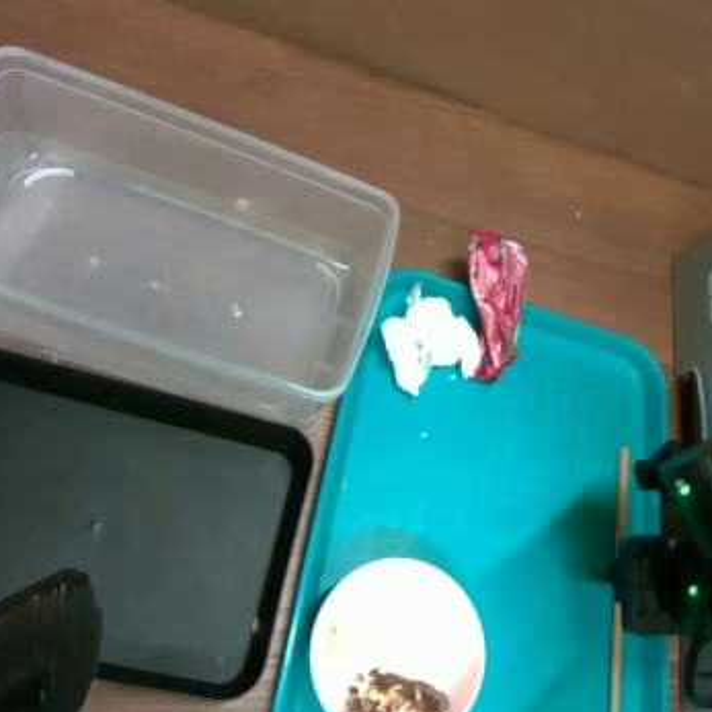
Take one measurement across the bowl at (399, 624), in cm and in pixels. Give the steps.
Actual span ≈ 12.1 cm
Edges: (310, 648), (485, 648)
Span in pixels = 485 - 310 = 175 px
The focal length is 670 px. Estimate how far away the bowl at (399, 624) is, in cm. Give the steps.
Depth = focal length × actual span / span in pixels = 670 × 12.1 / 175 = 46.3 cm
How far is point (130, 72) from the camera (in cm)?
61.5
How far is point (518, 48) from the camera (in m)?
0.665
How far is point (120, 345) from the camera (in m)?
0.430
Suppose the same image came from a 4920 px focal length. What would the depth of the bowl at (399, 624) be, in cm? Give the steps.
Depth = focal length × actual span / span in pixels = 4920 × 12.1 / 175 = 340.2 cm
